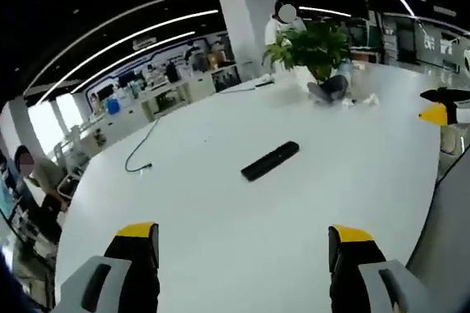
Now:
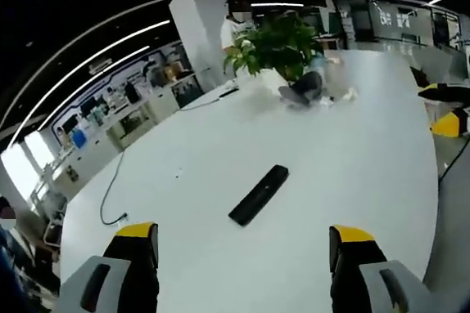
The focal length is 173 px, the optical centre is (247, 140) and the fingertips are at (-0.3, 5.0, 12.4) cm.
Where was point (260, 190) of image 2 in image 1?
[272, 156]
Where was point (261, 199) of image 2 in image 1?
[271, 164]
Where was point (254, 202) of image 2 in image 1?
[264, 165]
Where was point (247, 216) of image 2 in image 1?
[256, 174]
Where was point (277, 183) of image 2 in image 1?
[288, 154]
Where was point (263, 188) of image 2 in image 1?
[275, 155]
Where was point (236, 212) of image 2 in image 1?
[247, 170]
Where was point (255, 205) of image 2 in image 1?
[265, 167]
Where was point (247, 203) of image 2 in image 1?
[258, 165]
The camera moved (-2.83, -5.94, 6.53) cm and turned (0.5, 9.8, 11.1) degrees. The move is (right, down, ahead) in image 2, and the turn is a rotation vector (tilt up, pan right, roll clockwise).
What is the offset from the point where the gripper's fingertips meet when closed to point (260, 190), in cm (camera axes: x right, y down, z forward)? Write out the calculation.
Same point in image 1: (272, 156)
Lens distortion: small
Without the rotation = (272, 156) rotated by (-0.5, -9.8, -11.1) degrees = (245, 155)
Parallax in y = 155 - 190 = -35 px
Pixels from centre = 155 - 140 = 15 px
Depth = (focal length · move down - pixels from centre · move ahead) / parallax = (173 · (-5.94) - 15 · 6.53) / (-35) = (-1027.62 - 97.95) / (-35) = -1125.57 / (-35) = 32.2 cm
Right of the camera ≈ 2.6 cm
Down from the camera ≈ 9.5 cm
Offset = (right, down, depth) - fingertips = (2.6, 9.5, 32.2) - (-0.3, 5.0, 12.4) = (2.9, 4.5, 19.8) cm
Between the fingers? no
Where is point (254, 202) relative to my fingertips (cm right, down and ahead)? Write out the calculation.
Same point in image 1: (264, 165)
Lens distortion: too large to triangulate
Estimated depth ≈ 30.7 cm
Right of the camera ≈ 1.2 cm
Down from the camera ≈ 11.5 cm
Offset = (right, down, depth) - fingertips = (1.2, 11.5, 30.7) - (-0.3, 5.0, 12.4) = (1.5, 6.5, 18.3) cm
Between the fingers? no
